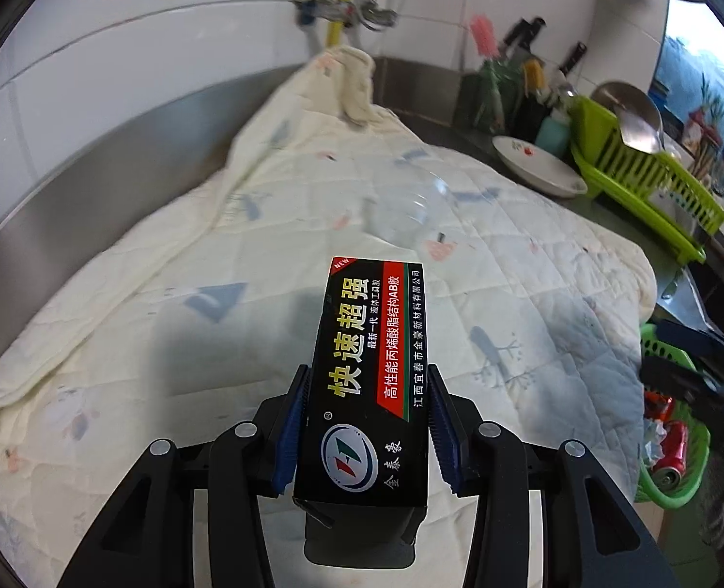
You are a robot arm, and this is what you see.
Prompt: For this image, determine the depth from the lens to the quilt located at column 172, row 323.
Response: 18.4 centimetres

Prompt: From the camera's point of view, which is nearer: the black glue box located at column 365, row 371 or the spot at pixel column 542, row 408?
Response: The black glue box located at column 365, row 371

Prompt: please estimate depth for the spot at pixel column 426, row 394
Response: 10.5 centimetres

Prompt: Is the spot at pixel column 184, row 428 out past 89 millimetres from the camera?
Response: Yes

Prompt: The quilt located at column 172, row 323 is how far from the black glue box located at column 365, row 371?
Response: 15.7 centimetres

